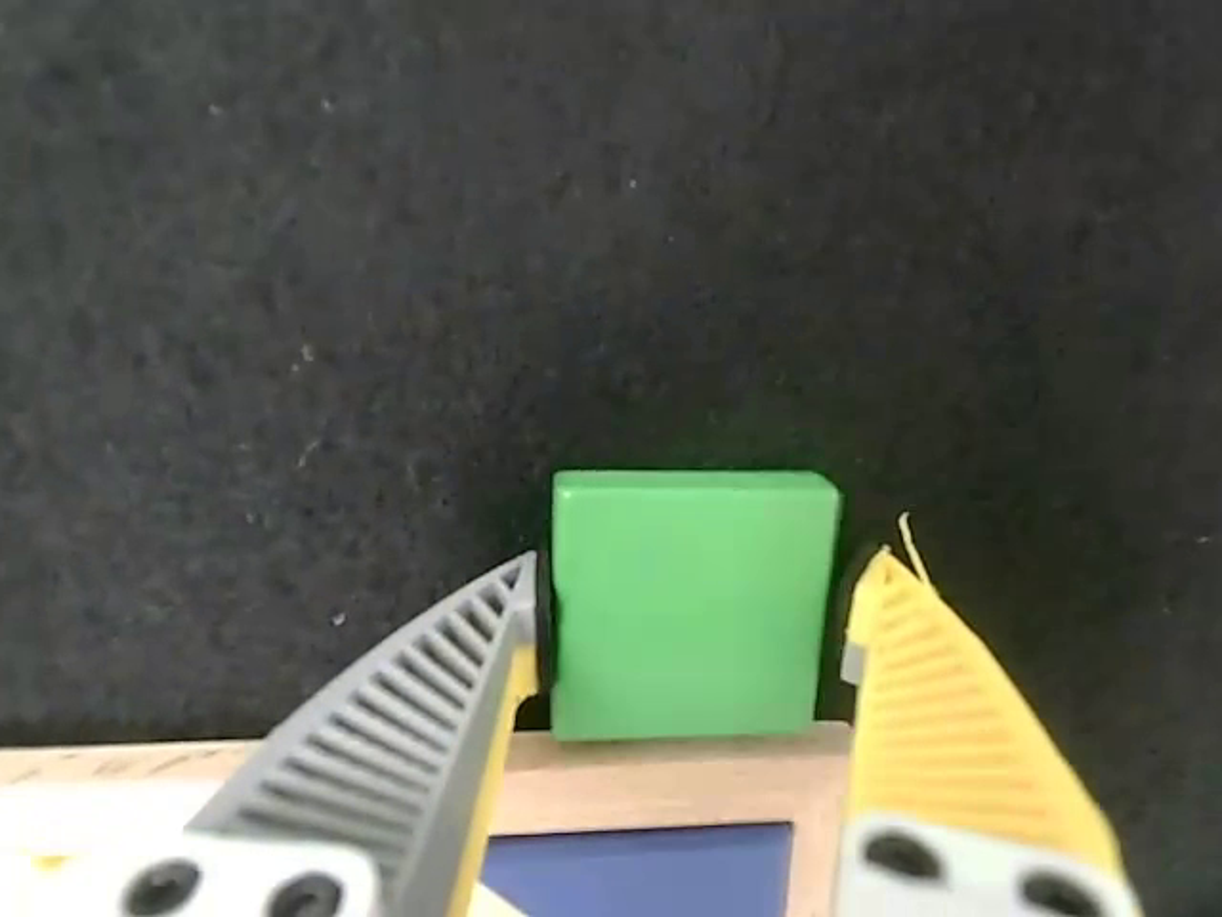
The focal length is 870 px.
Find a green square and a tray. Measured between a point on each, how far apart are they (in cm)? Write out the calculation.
Green square: pixel (692, 629), depth ≈ 11.9 cm
Tray: pixel (659, 782), depth ≈ 12.5 cm
Gap in the image plane ≈ 2.4 cm
Depth gap = 12.5 - 11.9 = 0.6 cm
Distance = sqrt(gap in the image plane^2 + depth gap^2) = sqrt(2.4^2 + 0.6^2) = 2.5 cm
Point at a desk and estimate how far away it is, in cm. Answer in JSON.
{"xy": [285, 232], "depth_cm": 10.3}
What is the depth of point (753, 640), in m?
0.120
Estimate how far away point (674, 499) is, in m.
0.112
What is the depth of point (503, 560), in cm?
11.8
